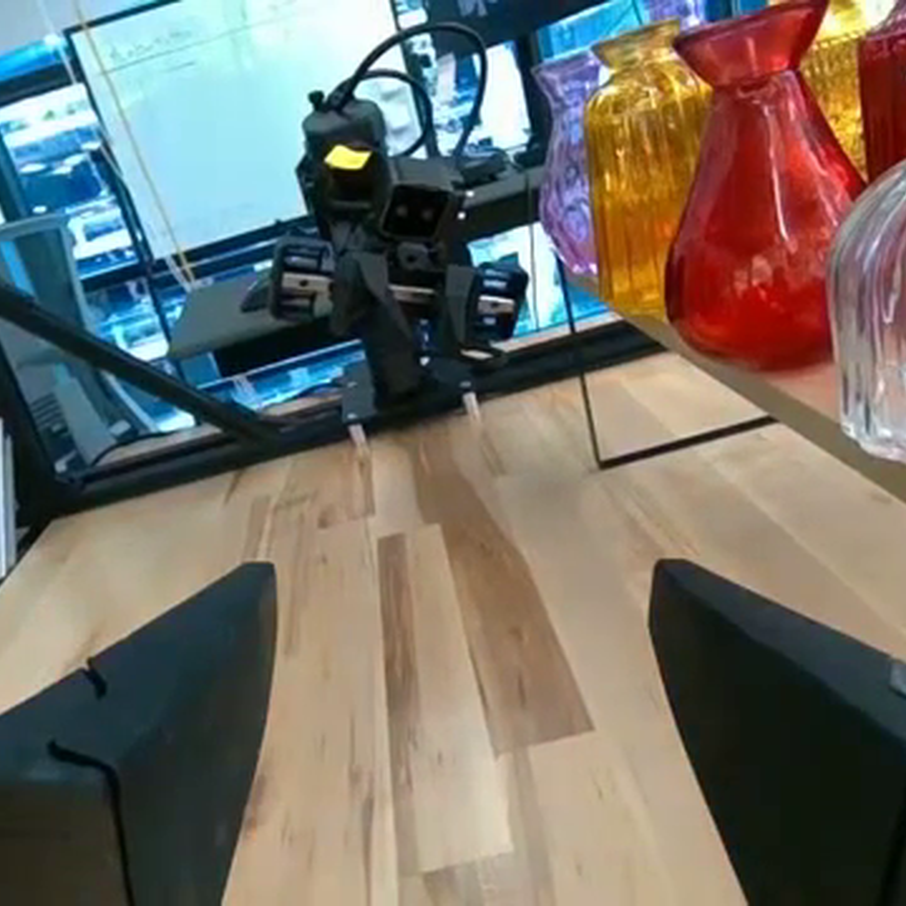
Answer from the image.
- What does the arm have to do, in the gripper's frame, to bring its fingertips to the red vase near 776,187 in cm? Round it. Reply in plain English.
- About 10 centimeters to the right, 5 centimeters up and 16 centimeters forward.
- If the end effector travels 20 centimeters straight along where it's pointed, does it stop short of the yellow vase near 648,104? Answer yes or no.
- Yes.
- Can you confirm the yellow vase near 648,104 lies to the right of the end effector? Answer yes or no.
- Yes.
